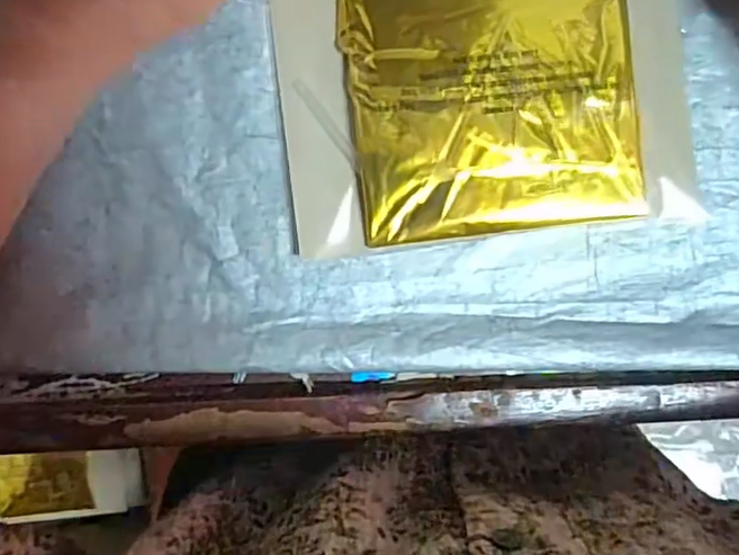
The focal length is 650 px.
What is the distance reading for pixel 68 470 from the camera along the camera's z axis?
35.20 inches

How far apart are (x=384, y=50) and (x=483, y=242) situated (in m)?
0.101

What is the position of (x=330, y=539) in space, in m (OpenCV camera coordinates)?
(-0.015, 0.102, 0.260)

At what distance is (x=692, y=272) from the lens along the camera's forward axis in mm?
316

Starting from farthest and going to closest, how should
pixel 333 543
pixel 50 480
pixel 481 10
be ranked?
1. pixel 50 480
2. pixel 481 10
3. pixel 333 543

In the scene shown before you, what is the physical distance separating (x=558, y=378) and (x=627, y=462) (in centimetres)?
11.3

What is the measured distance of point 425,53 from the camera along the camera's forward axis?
287mm

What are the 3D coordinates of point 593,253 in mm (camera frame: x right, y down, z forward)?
(112, -12, 314)

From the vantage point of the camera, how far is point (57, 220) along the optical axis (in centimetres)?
29.2

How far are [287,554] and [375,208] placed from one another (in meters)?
0.146

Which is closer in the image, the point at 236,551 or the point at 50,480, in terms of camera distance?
the point at 236,551

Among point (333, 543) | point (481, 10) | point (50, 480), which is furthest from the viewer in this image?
point (50, 480)

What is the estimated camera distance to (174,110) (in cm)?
29.0

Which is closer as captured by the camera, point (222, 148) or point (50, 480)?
point (222, 148)

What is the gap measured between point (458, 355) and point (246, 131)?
5.63 inches

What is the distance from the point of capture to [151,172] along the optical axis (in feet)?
0.962

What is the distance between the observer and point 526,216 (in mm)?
297

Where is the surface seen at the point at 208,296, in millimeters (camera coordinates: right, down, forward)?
(-73, 8, 301)

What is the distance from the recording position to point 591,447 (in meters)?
0.394

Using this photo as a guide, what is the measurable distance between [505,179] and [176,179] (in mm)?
149

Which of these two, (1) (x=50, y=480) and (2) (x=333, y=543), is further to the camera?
(1) (x=50, y=480)

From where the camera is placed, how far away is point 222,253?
0.986 feet

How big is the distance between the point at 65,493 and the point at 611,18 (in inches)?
34.71
